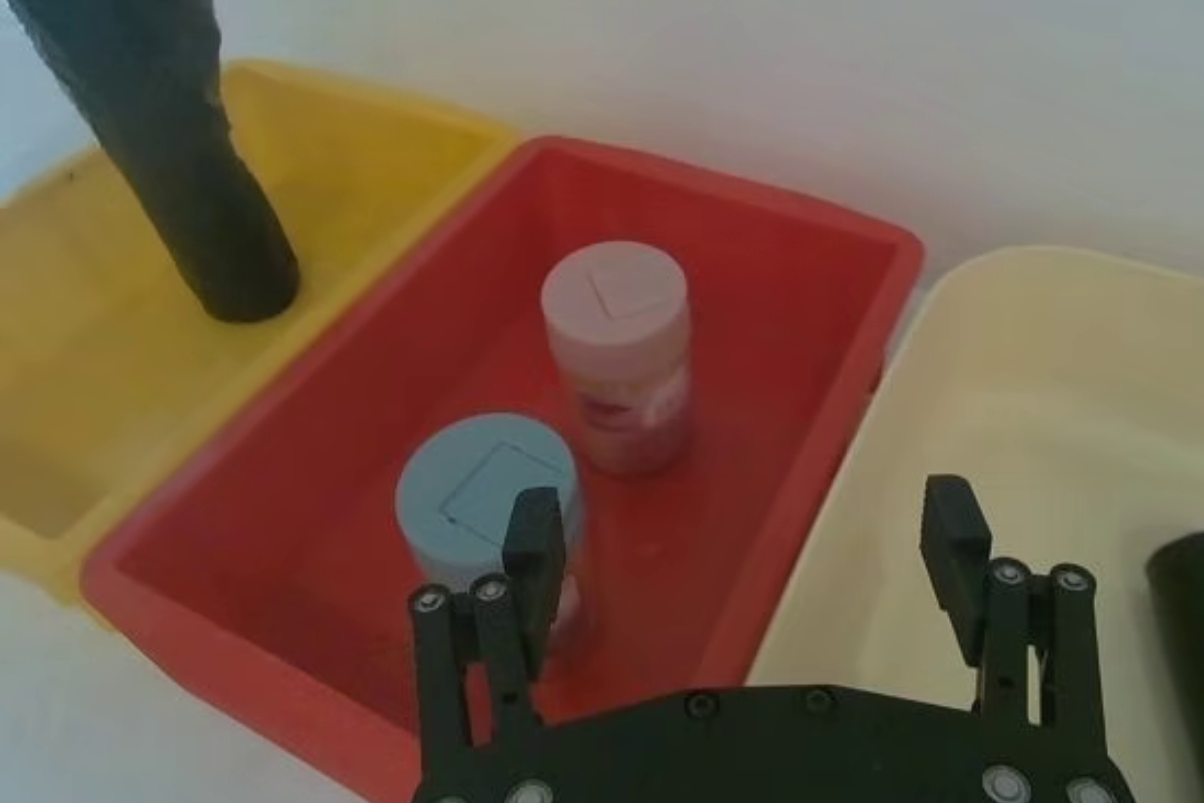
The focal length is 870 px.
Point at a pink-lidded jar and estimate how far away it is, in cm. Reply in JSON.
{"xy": [617, 292], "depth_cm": 30.5}
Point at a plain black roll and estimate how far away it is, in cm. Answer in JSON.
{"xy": [123, 27], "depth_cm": 31.1}
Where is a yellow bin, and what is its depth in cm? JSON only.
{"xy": [119, 378], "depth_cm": 39.8}
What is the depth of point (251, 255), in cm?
40.2
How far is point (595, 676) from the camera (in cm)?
29.9
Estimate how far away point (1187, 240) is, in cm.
35.7
